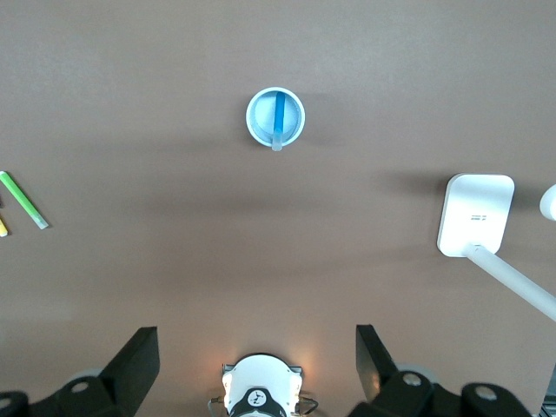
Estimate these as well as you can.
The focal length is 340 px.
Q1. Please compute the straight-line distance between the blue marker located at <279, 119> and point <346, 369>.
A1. around 599 mm

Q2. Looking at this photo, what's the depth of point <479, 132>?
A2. around 605 mm

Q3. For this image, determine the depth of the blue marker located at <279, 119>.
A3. around 548 mm

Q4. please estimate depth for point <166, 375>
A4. around 813 mm

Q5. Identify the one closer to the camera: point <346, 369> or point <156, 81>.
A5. point <156, 81>

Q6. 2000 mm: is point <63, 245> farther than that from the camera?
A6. no

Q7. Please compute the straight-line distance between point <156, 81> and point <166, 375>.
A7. around 672 mm

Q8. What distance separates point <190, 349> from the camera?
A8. around 785 mm

